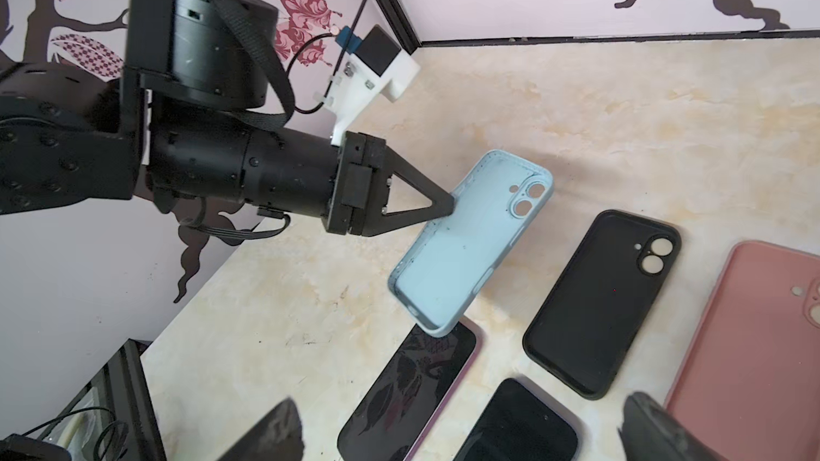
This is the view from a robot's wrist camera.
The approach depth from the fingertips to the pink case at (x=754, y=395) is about 0.09 meters.
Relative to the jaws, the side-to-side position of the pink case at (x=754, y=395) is 0.19 meters right.
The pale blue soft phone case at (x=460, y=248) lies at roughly 0.29 meters from the camera.
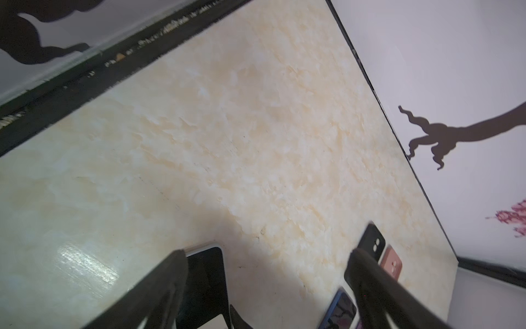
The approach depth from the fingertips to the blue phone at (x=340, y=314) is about 0.14 meters.
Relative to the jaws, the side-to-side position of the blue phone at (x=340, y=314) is 0.16 meters right.
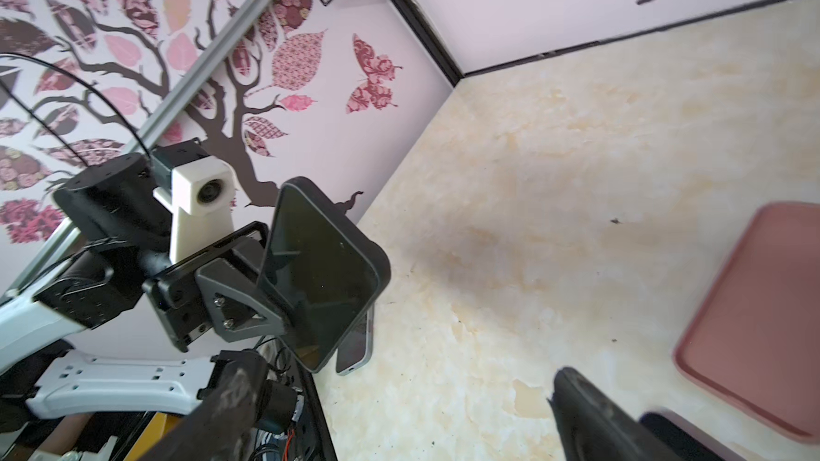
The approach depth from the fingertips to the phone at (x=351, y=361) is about 0.27 meters.
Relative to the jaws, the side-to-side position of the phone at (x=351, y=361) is 0.07 meters left.
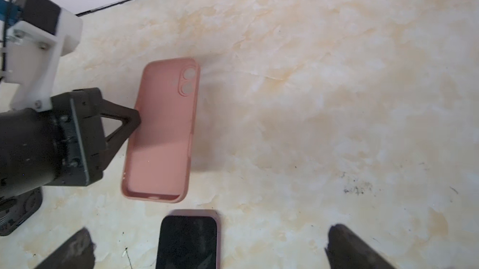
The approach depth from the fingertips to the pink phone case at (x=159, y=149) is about 0.15 meters.
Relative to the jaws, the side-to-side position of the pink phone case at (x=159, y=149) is 0.05 meters left.
